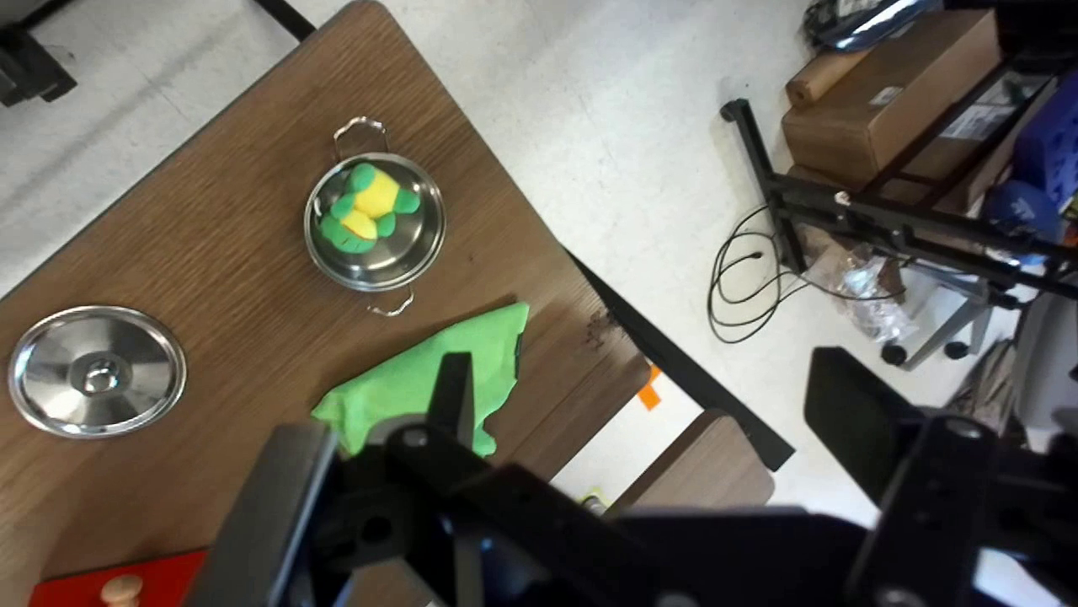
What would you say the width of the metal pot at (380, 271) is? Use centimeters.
I'd put it at 10 cm.
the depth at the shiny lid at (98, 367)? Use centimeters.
I'd say 40 cm.
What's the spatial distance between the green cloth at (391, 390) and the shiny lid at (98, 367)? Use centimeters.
Best guess: 19 cm.
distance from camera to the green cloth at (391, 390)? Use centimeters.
Its depth is about 48 cm.
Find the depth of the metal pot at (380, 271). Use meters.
Depth: 0.46 m.
